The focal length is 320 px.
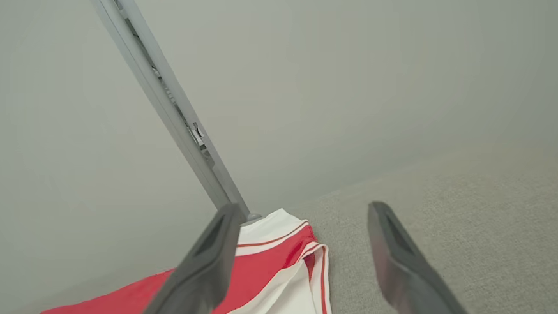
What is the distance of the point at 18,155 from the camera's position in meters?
0.754

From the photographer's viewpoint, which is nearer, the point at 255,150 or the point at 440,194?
the point at 440,194

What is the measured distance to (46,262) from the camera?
86.0cm

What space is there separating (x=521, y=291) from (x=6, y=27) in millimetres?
905

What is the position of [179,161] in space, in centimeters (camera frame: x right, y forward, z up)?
(-22.5, 72.9, -1.1)

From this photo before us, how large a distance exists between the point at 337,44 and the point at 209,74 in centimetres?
26.2

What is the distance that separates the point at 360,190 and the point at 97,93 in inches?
23.20

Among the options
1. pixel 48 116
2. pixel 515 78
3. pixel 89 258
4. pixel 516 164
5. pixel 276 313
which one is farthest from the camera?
pixel 89 258

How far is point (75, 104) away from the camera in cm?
70.4

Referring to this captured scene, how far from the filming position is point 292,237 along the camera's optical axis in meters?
0.339

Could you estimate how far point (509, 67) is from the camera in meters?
0.586

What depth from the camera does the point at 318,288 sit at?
0.261m

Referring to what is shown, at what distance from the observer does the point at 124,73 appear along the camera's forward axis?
2.211ft

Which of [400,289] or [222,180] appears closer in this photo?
[400,289]

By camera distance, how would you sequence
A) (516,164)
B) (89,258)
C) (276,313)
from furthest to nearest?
(89,258) > (516,164) > (276,313)

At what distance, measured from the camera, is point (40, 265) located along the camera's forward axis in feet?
2.839

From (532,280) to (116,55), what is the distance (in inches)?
29.08

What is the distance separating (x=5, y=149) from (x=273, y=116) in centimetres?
62.4

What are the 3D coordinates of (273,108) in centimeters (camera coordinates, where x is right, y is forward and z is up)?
(-1.0, 67.2, 10.0)

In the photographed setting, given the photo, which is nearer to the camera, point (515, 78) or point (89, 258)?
point (515, 78)

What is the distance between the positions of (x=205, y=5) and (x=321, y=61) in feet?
0.784

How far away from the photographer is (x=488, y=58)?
587 mm

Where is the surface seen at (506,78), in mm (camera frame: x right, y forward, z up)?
(444, 594, 154)
